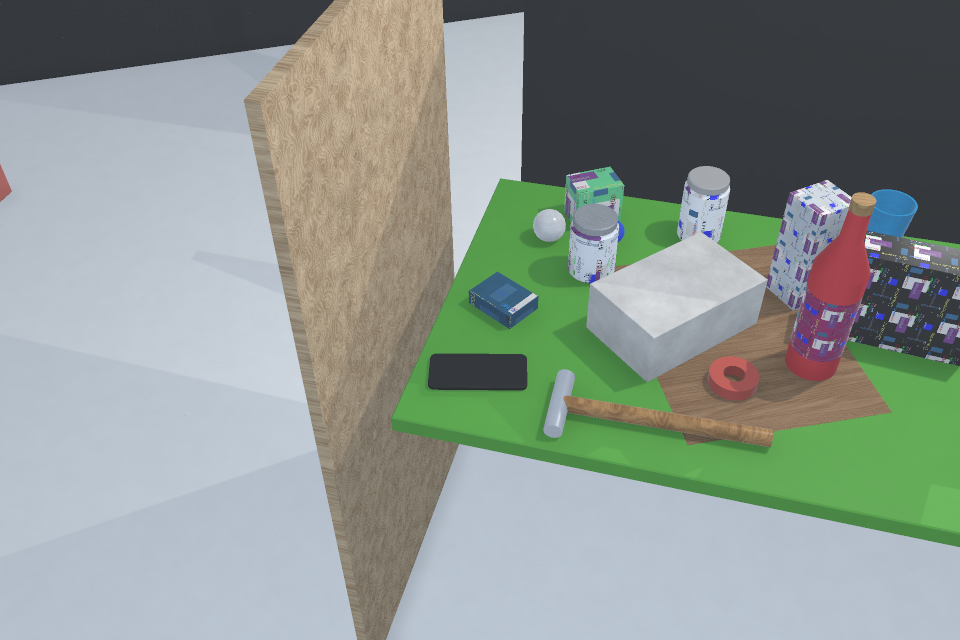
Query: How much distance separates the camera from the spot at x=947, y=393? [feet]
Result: approx. 4.4 feet
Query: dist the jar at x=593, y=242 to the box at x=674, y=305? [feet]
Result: approx. 0.6 feet
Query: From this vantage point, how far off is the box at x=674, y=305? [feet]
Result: approx. 4.5 feet
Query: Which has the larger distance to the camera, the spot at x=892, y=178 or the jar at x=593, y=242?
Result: the spot at x=892, y=178
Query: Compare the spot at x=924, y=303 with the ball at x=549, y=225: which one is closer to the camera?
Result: the spot at x=924, y=303
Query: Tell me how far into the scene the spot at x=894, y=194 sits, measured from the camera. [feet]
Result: approx. 5.0 feet
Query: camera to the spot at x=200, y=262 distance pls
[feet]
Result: approx. 9.5 feet
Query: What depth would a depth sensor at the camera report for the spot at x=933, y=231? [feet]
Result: approx. 6.1 feet
